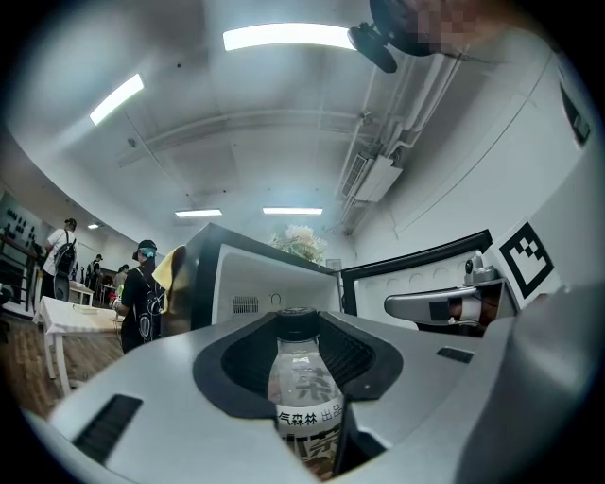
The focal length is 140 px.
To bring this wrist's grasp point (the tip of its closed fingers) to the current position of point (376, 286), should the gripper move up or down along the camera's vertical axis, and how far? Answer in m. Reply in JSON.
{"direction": "down", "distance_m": 0.070}

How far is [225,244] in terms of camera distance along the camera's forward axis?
16.7 centimetres

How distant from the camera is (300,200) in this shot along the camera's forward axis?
3551mm

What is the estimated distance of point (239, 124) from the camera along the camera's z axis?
1739 millimetres

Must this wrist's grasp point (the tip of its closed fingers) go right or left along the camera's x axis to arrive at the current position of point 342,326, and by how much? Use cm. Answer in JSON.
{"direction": "right", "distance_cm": 1.8}

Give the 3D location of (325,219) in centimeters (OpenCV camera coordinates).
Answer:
(69.7, -65.5, 416.7)

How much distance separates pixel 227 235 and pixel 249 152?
108.50 inches

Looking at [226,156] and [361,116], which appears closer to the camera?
[361,116]

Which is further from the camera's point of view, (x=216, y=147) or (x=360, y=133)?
(x=216, y=147)

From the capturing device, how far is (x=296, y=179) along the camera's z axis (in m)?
2.92

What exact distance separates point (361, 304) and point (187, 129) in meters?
3.12

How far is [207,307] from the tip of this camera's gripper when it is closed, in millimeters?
113

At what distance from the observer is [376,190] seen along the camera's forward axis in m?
2.38

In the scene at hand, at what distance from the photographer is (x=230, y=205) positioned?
3514mm

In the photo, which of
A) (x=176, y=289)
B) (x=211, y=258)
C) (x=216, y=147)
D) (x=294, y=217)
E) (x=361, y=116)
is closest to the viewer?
(x=211, y=258)

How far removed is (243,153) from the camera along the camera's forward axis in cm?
223.8

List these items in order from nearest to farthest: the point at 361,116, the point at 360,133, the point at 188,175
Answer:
the point at 361,116
the point at 360,133
the point at 188,175

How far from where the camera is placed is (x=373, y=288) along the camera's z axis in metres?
0.36

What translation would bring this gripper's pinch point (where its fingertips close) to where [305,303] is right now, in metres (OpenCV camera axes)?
(0.004, 0.159, 0.353)

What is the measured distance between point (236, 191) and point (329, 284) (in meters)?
3.40

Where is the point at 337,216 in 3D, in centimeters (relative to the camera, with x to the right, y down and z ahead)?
(100.2, -74.4, 400.0)

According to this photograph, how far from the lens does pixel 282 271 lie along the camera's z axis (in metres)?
0.28

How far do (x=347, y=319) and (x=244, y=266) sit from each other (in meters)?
0.18

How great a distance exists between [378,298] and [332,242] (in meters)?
4.12

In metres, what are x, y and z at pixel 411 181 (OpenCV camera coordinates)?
(1.864, -1.037, 1.972)

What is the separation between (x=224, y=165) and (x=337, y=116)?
2.23 m

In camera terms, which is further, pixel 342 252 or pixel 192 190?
pixel 342 252
